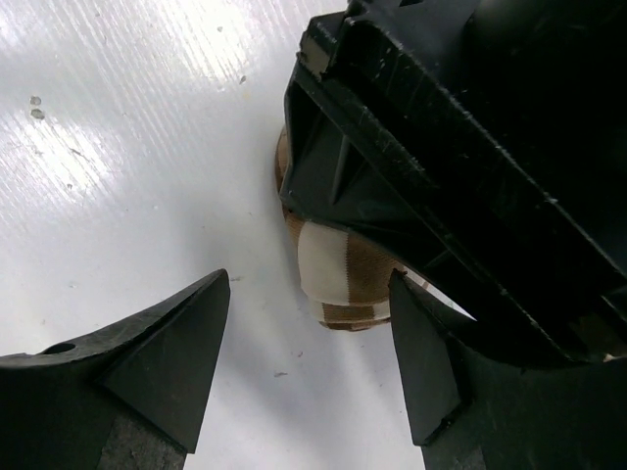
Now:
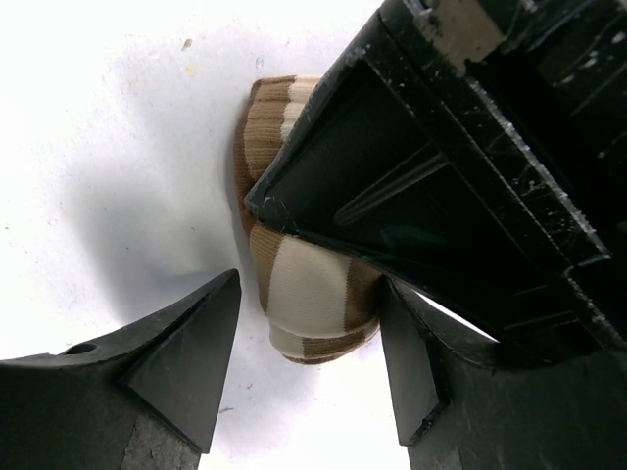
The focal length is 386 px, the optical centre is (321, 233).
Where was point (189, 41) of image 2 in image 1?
[244, 77]
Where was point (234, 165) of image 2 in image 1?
[279, 163]
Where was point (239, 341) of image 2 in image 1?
[291, 312]
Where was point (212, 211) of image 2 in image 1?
[264, 200]
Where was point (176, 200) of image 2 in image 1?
[238, 191]
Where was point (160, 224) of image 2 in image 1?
[226, 210]
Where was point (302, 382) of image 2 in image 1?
[346, 356]
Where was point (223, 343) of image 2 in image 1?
on the gripper
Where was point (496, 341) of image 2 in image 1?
on the gripper
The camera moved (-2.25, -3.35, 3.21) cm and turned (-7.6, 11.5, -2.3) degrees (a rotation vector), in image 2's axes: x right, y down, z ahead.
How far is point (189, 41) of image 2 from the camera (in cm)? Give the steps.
In image 1: (244, 77)
Lens distortion: small
Without the rotation = (244, 77) rotated by (7.6, -11.5, 2.3) degrees = (159, -4)
Shift in y = -4 − 41 = -45 px
Pixels from centre = -4 − 233 = -237 px
Depth = (focal length × move down − pixels from centre × move ahead) ÷ shift = (386 × (-3.35) − (-237) × 3.21) ÷ (-45) = (-1293.1 − (-760.77)) ÷ (-45) = -532.33 ÷ (-45) = 11.8 cm
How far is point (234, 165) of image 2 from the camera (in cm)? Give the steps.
In image 1: (279, 163)
Lens distortion: small
Without the rotation = (279, 163) rotated by (7.6, -11.5, 2.3) degrees = (199, 101)
Shift in y = 101 − 165 = -64 px
Pixels from centre = 101 − 233 = -132 px
Depth = (focal length × move down − pixels from centre × move ahead) ÷ shift = (386 × (-3.35) − (-132) × 3.21) ÷ (-64) = (-1293.1 − (-423.72)) ÷ (-64) = -869.38 ÷ (-64) = 13.6 cm
